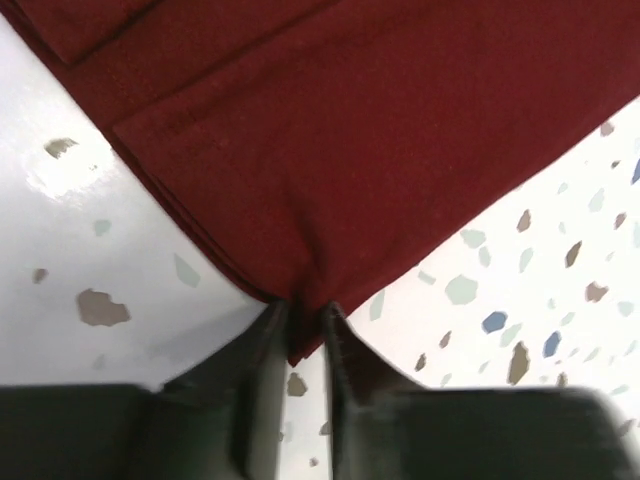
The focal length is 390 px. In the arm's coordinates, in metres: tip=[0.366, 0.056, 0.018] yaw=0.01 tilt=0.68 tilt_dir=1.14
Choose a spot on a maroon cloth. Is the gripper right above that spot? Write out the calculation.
Maroon cloth: pixel (318, 139)
Where the gripper would land: (302, 304)
Error right in the image ≈ 0.007 m
Error up in the image ≈ 0.062 m
Image right, in the arm's axes = (cos(yaw), sin(yaw)) = (cos(0.01), sin(0.01)) = (1.000, 0.010)
Image up, in the arm's axes = (-sin(yaw), cos(yaw)) = (-0.010, 1.000)
Move = error right × image right + error up × image up = 0.007 × (1.000, 0.010) + 0.062 × (-0.010, 1.000) = (0.006, 0.062) m
Goal = tip + move = (0.366, 0.056) + (0.006, 0.062) = (0.372, 0.118) m
Distance to move = √(0.006² + 0.062²) = 0.062 m
Lined up (within 0.02 m)? 0.062 ≥ 0.02, so no
